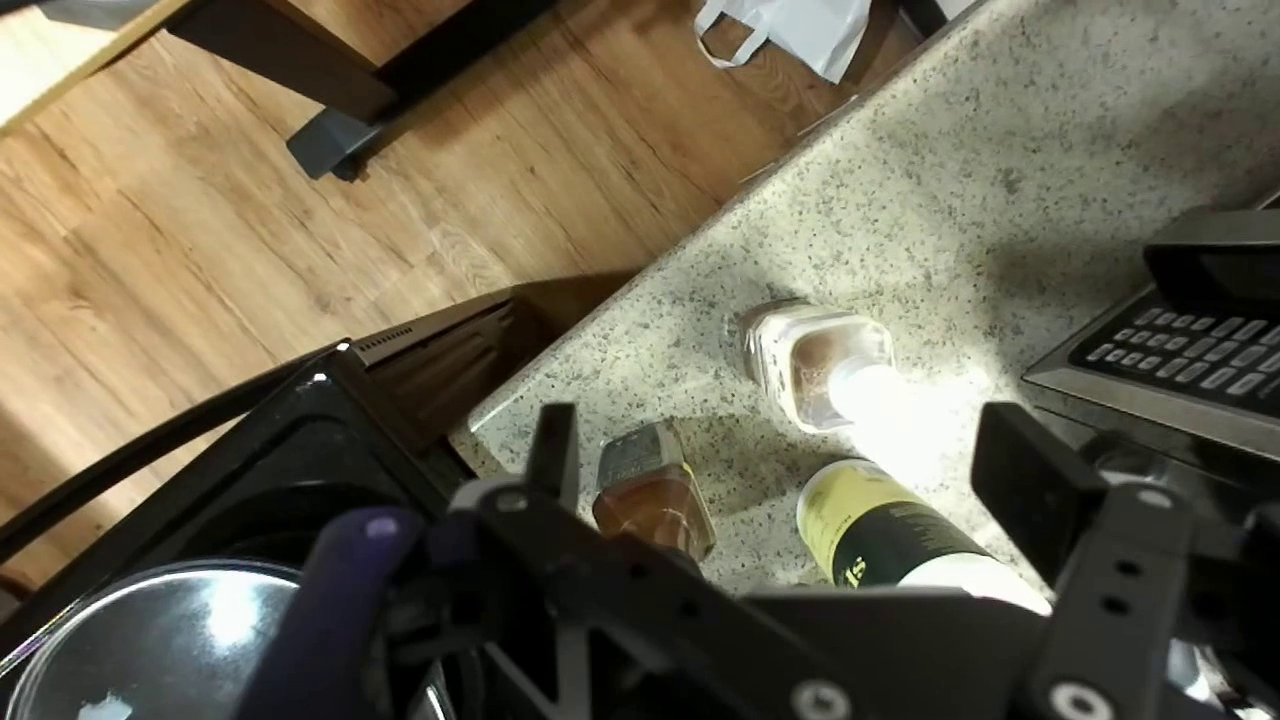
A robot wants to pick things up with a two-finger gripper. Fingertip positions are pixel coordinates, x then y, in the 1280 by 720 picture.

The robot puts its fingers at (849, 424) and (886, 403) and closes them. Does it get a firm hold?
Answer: No

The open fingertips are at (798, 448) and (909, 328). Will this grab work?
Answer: Yes

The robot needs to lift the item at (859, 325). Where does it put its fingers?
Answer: [[841, 467], [857, 305]]

